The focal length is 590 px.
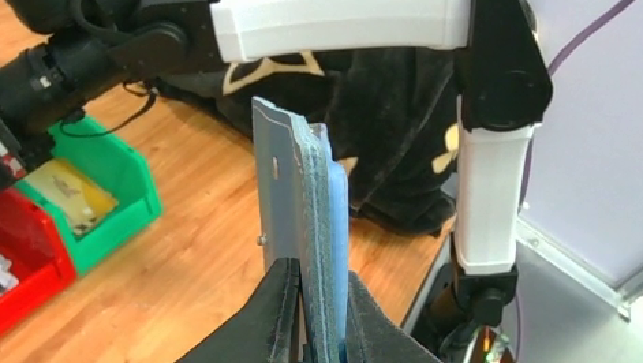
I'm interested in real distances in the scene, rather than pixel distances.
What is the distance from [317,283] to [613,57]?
793mm

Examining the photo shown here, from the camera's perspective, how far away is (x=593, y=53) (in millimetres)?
786

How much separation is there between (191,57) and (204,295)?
28.0 centimetres

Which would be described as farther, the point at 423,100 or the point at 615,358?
the point at 615,358

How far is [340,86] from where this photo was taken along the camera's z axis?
0.703m

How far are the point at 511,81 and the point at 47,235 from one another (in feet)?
1.324

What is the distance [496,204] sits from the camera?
536 millimetres

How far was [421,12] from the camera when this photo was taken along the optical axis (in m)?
0.407

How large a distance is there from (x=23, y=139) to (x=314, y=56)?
35.2 cm

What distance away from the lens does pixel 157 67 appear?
0.431m

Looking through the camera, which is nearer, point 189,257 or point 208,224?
point 189,257

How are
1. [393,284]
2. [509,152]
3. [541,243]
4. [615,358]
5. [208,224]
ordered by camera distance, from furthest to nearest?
[541,243], [615,358], [393,284], [208,224], [509,152]

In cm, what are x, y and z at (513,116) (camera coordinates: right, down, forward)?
(14.5, -4.9, 44.6)

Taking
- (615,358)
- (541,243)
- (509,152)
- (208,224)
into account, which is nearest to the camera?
(509,152)

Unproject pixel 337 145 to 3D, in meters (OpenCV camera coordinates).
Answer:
(0.019, -0.043, 0.716)

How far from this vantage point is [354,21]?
0.413 m

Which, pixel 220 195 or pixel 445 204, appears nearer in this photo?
pixel 220 195

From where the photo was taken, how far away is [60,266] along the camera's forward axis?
52.1 cm

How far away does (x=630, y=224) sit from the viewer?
2.871 feet

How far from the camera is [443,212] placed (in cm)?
81.8

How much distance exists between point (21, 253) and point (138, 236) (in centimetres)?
12.0

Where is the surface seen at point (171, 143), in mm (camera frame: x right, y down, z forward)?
(-189, -47, 744)

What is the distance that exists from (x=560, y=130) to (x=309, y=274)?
32.56 inches
